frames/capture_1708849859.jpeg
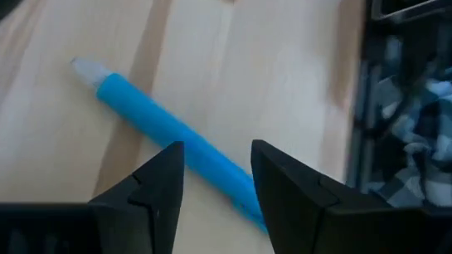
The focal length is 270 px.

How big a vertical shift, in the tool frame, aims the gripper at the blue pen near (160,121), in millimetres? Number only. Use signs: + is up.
+8
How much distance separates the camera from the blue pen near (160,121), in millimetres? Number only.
120
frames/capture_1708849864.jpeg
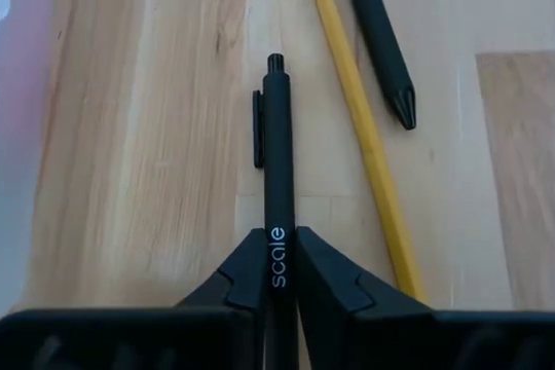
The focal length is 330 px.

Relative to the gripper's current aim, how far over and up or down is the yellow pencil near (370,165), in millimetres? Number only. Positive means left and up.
(-27, +26)
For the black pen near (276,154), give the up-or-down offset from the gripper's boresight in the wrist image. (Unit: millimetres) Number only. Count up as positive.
+30
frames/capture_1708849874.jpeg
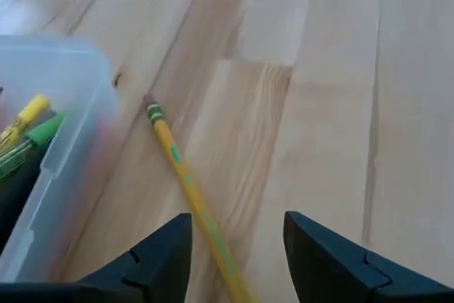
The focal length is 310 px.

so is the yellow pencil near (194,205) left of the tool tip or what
yes
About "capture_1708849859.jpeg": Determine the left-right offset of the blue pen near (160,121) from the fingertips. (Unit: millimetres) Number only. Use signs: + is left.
+26
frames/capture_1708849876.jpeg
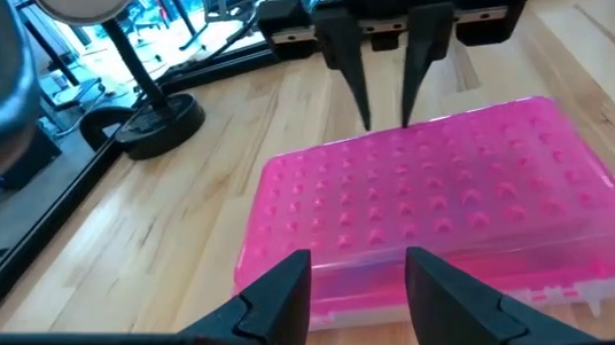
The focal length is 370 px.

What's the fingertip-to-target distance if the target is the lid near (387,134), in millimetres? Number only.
166
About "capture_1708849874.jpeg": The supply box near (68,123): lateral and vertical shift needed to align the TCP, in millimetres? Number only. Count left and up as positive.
(+73, +30)
